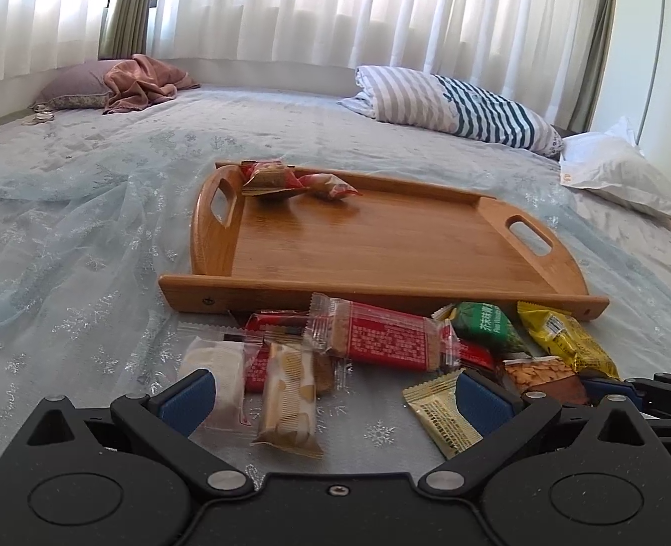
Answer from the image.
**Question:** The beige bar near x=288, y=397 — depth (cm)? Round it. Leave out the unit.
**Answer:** 16

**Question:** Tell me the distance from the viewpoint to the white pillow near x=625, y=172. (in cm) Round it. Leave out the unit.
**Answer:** 85

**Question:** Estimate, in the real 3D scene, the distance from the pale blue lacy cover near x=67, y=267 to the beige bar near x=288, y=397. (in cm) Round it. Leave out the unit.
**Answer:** 20

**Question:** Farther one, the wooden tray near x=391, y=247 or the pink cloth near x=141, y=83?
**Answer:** pink cloth

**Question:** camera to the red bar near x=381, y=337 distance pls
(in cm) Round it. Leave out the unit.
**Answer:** 20

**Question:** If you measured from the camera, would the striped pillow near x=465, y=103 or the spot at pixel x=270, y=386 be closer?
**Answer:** spot at pixel x=270, y=386

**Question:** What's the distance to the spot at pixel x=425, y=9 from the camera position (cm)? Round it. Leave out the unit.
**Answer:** 137

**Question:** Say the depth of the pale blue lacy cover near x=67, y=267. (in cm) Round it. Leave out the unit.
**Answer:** 22

